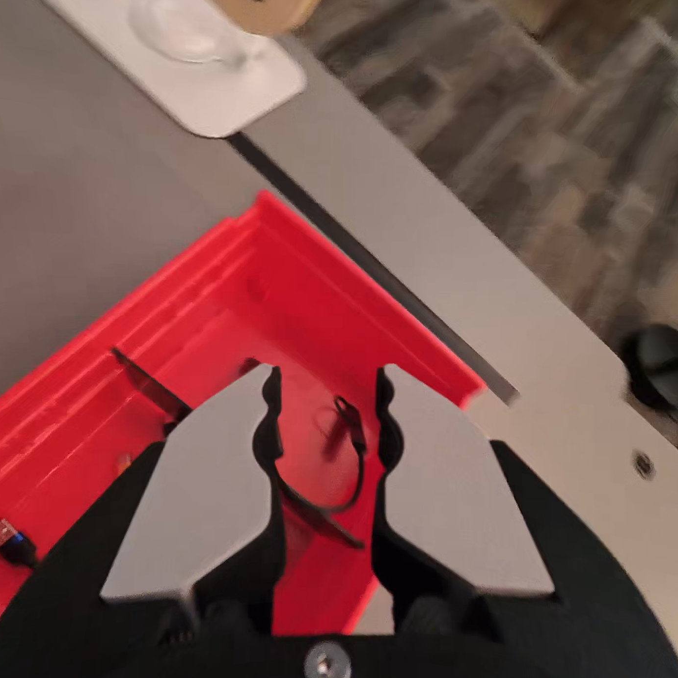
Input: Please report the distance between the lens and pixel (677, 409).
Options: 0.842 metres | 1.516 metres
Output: 1.516 metres
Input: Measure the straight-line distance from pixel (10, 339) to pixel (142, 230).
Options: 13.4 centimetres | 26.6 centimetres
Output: 13.4 centimetres
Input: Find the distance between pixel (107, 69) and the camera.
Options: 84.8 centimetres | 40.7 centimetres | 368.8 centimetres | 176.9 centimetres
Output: 40.7 centimetres
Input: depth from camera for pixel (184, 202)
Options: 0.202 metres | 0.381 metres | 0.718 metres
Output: 0.381 metres
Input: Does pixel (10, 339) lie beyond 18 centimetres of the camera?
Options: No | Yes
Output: Yes
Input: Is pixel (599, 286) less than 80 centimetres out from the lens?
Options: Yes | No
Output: No
